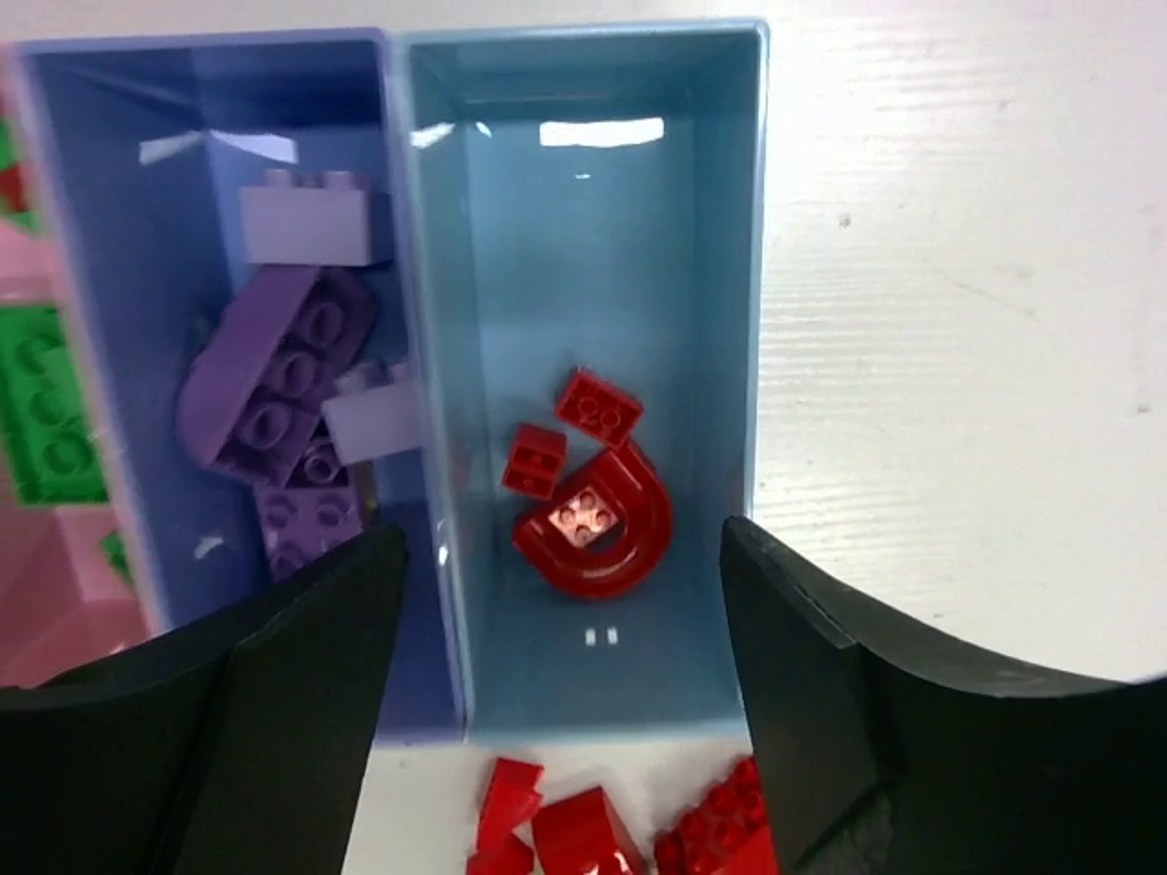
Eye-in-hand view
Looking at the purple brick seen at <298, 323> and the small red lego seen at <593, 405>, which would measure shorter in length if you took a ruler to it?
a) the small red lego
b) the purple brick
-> a)
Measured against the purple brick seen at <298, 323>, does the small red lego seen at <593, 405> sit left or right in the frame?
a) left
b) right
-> b)
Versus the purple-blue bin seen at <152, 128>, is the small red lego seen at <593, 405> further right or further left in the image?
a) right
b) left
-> a)
